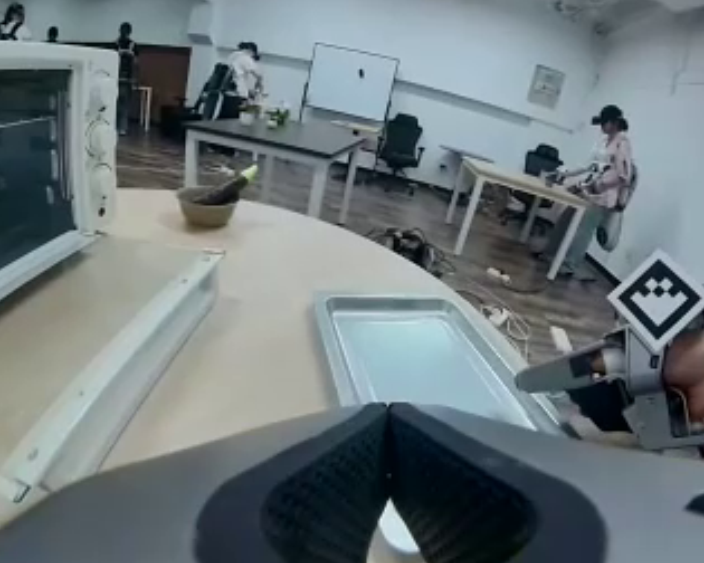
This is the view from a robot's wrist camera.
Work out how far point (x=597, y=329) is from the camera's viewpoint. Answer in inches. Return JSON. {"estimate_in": 81.3}
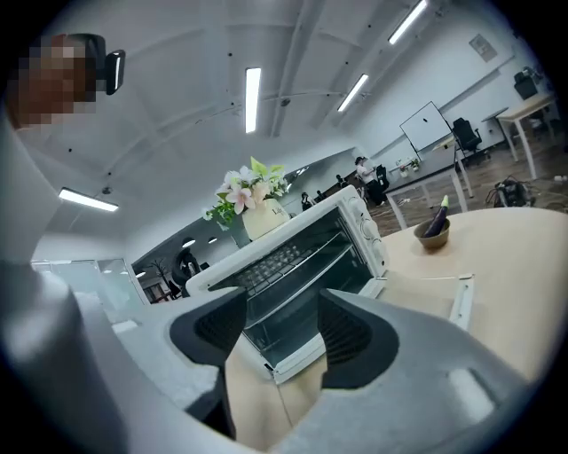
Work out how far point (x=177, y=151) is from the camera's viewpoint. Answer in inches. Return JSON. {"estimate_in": 92.3}
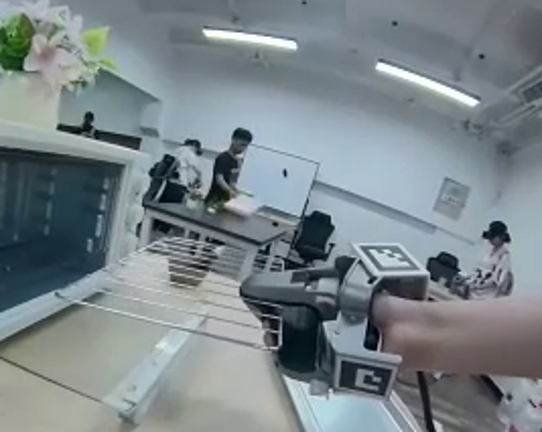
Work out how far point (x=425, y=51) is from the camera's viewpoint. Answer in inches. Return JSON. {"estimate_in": 145.7}
